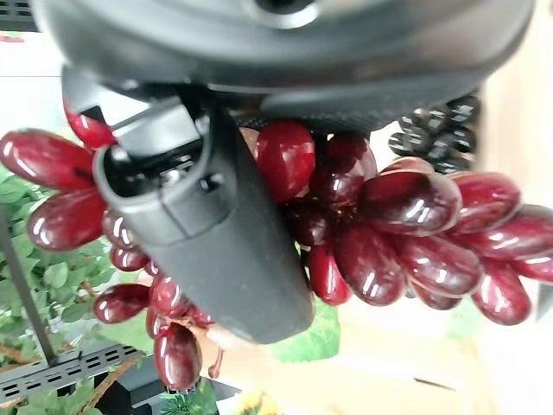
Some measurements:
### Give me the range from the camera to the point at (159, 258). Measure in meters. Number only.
0.06

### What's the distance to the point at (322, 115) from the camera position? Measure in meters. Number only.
0.07

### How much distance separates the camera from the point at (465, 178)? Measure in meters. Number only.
0.09

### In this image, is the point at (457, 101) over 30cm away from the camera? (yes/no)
no

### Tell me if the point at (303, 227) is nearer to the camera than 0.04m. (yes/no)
no

